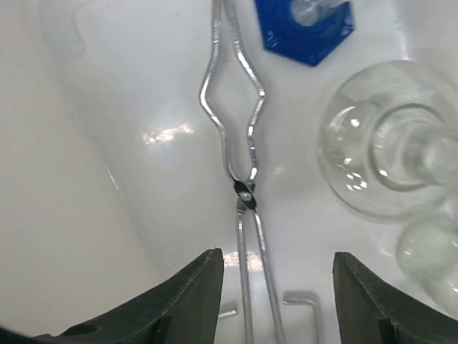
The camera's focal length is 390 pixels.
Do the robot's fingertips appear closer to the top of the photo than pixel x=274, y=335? yes
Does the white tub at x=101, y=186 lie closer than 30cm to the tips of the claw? yes
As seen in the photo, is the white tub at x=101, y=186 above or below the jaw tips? above
